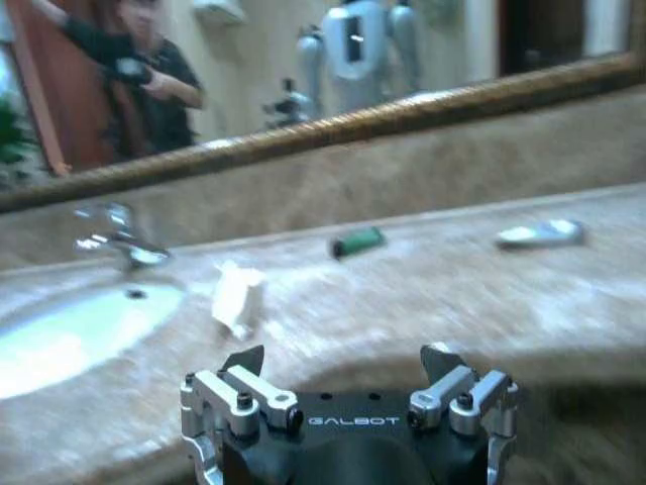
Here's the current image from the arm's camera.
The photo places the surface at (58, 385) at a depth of 41 centimeters.
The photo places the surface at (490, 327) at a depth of 35 centimeters.
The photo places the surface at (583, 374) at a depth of 32 centimeters.
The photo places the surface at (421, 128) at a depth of 65 centimeters.
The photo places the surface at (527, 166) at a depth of 62 centimeters.
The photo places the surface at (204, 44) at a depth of 255 centimeters.
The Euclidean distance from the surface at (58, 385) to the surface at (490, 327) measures 52 centimeters.
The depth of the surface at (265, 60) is 304 centimeters.
